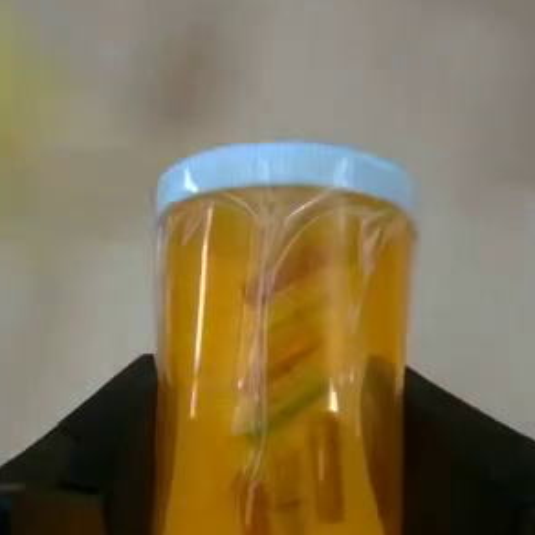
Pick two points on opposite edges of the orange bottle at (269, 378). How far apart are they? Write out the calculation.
Actual size ≈ 3.3 cm
Opposite edges: (160, 375), (392, 382)
Size in the image = √((392 - 160)² + (382 - 375)²) = 232 px
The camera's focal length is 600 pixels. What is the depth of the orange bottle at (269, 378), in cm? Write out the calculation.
Depth = focal length · actual size / size in the image = 600 · 3.3 / 232 = 8.5 cm
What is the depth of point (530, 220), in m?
0.236
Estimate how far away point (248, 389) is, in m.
0.078
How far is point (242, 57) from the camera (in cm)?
28.6
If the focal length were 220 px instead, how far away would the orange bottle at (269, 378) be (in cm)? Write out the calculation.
Depth = focal length · actual size / size in the image = 220 · 3.3 / 232 = 3.1 cm
